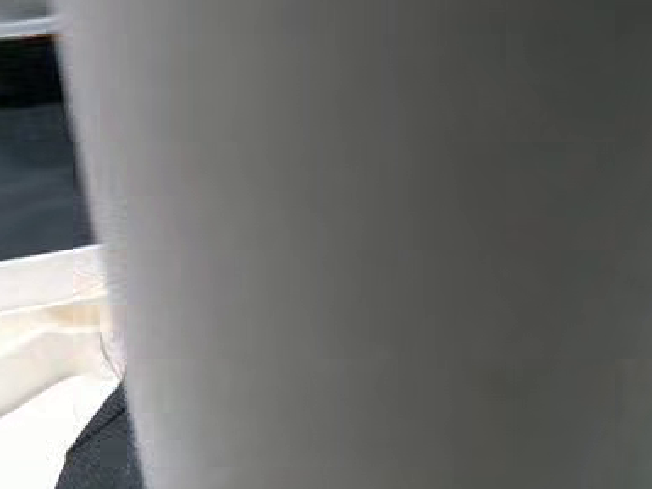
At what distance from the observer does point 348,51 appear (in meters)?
0.04

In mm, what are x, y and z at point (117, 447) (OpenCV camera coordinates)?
(-23, 22, 74)

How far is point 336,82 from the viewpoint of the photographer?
42mm

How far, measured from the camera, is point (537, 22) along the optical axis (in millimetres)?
40

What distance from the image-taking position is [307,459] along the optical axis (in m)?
0.06

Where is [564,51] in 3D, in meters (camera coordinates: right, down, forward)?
(0.014, -0.011, 0.040)

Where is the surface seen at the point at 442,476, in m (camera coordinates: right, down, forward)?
(0.009, 0.018, 0.054)

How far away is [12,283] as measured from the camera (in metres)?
0.33

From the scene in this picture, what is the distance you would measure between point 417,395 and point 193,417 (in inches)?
0.76

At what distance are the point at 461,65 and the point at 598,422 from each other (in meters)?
0.03

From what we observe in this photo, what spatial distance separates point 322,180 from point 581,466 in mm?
30

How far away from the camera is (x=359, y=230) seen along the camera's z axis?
0.149 feet

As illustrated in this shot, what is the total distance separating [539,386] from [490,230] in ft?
0.04

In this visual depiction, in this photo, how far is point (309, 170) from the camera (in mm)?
44

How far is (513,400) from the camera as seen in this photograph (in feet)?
0.16

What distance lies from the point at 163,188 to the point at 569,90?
2.8cm

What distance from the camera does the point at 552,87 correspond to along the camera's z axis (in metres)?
0.04
